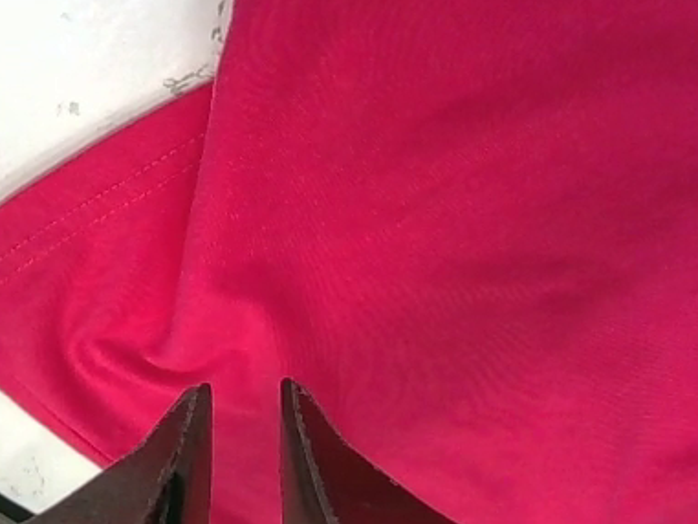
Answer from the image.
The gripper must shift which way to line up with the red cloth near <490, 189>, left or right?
right
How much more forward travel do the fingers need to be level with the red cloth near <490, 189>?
3.2 in
